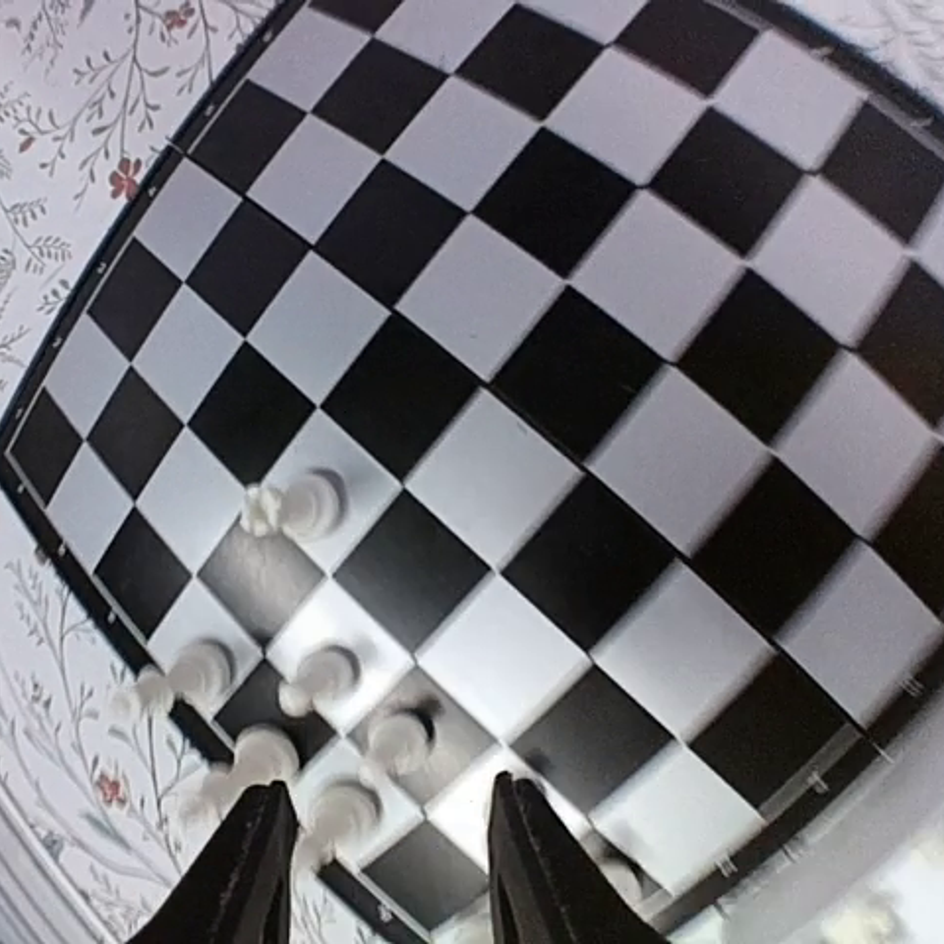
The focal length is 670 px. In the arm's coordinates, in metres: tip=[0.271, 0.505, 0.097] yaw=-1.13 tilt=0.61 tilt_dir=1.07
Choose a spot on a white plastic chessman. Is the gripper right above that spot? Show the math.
White plastic chessman: at (303, 510)
Spot straight below the gripper: (493, 687)
Offset right in the image ≈ -0.046 m
Offset up in the image ≈ 0.045 m
Image right, in the arm's axes = (cos(yaw), sin(yaw)) = (cos(-1.13), sin(-1.13)) = (0.427, -0.904)
Image up, in the arm's axes = (-sin(yaw), cos(yaw)) = (0.904, 0.427)
Move = offset right × image right + offset up × image up = -0.046 × (0.427, -0.904) + 0.045 × (0.904, 0.427) = (0.021, 0.061) m
Target = tip + move = (0.271, 0.505) + (0.021, 0.061) = (0.292, 0.566) m
Length of the move = √(0.021² + 0.061²) = 0.065 m
Lined up (within 0.02 m)? 0.065 ≥ 0.02, so no
